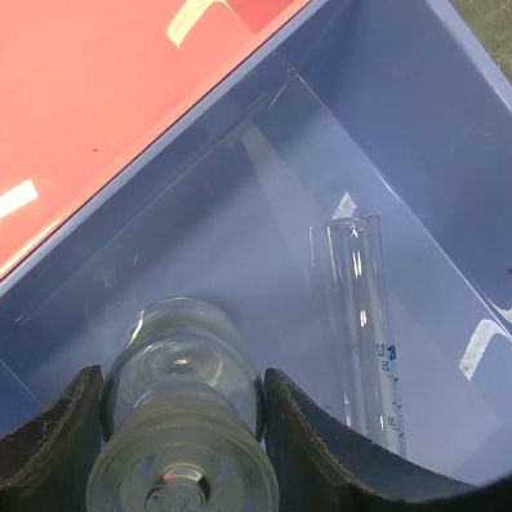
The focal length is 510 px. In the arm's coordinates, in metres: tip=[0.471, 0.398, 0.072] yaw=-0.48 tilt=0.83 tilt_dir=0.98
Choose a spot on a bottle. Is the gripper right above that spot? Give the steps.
Bottle: pixel (183, 484)
Spot straight below the gripper: (187, 381)
Gap right in the image ≈ -0.006 m
Gap up in the image ≈ -0.012 m
Image right, in the arm's axes = (cos(yaw), sin(yaw)) = (cos(-0.48), sin(-0.48)) = (0.887, -0.462)
Image up, in the arm's axes = (-sin(yaw), cos(yaw)) = (0.462, 0.887)
Move = gap right × image right + gap up × image up = -0.006 × (0.887, -0.462) + (-0.012) × (0.462, 0.887) = (-0.011, -0.008) m
Goal = tip + move = (0.471, 0.398) + (-0.011, -0.008) = (0.460, 0.390) m
Distance to move = √((-0.011)² + (-0.008)²) = 0.014 m
Lined up (within 0.02 m)? 0.014 < 0.02, so yes
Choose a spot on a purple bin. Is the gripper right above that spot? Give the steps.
Purple bin: pixel (454, 168)
Spot straight below the gripper: (187, 381)
Gap right in the image ≈ 0.087 m
Gap up in the image ≈ 0.064 m
Image right, in the arm's axes = (cos(yaw), sin(yaw)) = (cos(-0.48), sin(-0.48)) = (0.887, -0.462)
Image up, in the arm's axes = (-sin(yaw), cos(yaw)) = (0.462, 0.887)
Move = gap right × image right + gap up × image up = 0.087 × (0.887, -0.462) + 0.064 × (0.462, 0.887) = (0.107, 0.017) m
Goal = tip + move = (0.471, 0.398) + (0.107, 0.017) = (0.578, 0.415) m
Distance to move = √(0.107² + 0.017²) = 0.108 m
Lined up (within 0.02 m)? 0.108 ≥ 0.02, so no
